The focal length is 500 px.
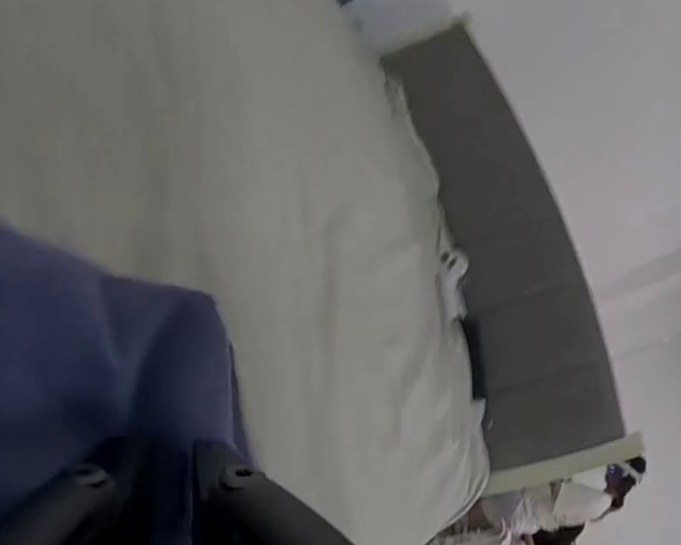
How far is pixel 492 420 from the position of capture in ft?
3.130

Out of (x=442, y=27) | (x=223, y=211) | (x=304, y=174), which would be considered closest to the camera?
(x=223, y=211)

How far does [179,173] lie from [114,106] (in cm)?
4.7

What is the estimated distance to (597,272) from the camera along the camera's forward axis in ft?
11.515

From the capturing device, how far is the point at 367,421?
38.6 centimetres

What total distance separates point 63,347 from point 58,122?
8.7 cm

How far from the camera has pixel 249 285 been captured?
0.837 ft

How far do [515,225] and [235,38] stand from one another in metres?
0.886

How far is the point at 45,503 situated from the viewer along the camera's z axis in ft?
0.233

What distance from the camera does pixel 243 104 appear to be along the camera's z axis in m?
0.318

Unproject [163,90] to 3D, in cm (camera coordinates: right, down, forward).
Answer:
(-8.5, -9.1, 22.3)

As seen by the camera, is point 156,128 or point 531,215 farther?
point 531,215

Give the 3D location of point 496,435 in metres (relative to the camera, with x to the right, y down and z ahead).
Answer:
(0.319, 0.313, 0.942)

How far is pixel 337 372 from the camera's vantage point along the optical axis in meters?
0.348

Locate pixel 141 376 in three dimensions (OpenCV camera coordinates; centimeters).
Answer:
(-5.2, 2.9, 12.3)

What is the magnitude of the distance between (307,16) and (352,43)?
38.1 centimetres

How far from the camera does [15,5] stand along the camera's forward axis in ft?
0.447

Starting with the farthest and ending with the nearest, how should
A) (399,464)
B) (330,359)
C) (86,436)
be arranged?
(399,464)
(330,359)
(86,436)

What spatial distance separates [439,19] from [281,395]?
144.0 centimetres

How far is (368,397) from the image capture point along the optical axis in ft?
1.311

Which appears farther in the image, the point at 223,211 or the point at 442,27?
the point at 442,27

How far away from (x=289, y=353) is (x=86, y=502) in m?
0.207
